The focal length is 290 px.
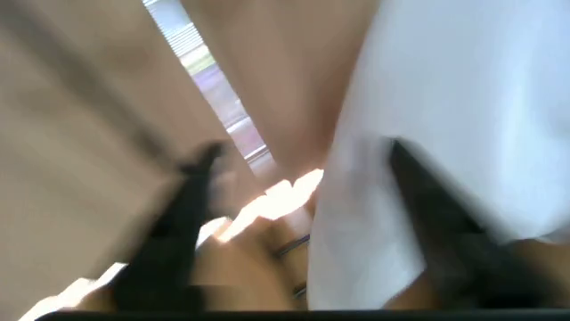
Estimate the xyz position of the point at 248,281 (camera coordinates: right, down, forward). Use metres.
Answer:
(-0.119, 0.425, 1.009)

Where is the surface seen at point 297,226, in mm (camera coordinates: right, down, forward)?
(52, 245, 1076)

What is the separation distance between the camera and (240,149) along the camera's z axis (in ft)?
2.777

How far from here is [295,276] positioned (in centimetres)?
99.6

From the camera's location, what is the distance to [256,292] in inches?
38.89

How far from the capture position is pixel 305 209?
1.122 m

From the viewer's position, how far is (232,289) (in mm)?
1005

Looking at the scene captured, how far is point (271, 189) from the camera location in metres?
1.046

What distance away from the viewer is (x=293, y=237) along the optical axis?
1.058 m

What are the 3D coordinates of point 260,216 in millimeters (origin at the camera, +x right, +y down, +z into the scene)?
(-86, 215, 1111)

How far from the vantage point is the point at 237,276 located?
102.6 centimetres

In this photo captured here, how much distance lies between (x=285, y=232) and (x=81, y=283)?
75.5 centimetres

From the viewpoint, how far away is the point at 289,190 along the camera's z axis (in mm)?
1091
